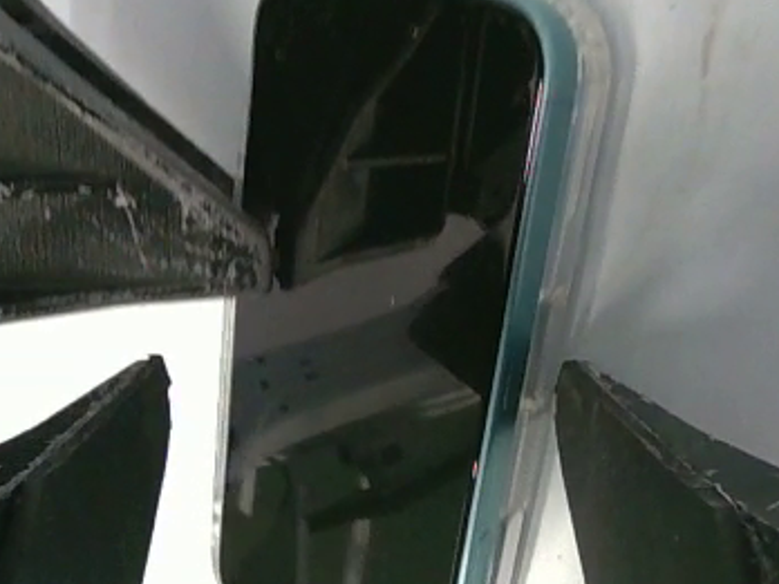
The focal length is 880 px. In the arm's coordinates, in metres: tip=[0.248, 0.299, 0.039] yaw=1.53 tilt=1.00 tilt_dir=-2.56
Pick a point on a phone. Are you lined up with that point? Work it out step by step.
Phone: pixel (401, 177)
Going straight down, the gripper lands at: (399, 371)
Gap right in the image ~ 0.002 m
Gap up in the image ~ 0.034 m
Image right, in the arm's axes = (cos(yaw), sin(yaw)) = (cos(1.53), sin(1.53)) = (0.041, 0.999)
Image up, in the arm's axes = (-sin(yaw), cos(yaw)) = (-0.999, 0.041)
Move = gap right * image right + gap up * image up = 0.002 * (0.041, 0.999) + 0.034 * (-0.999, 0.041) = (-0.034, 0.003) m
Target = tip + move = (0.248, 0.299) + (-0.034, 0.003) = (0.214, 0.302) m
Distance to move = sqrt((-0.034)**2 + 0.003**2) = 0.034 m
Lined up (within 0.02 m)? 0.034 >= 0.02, so no
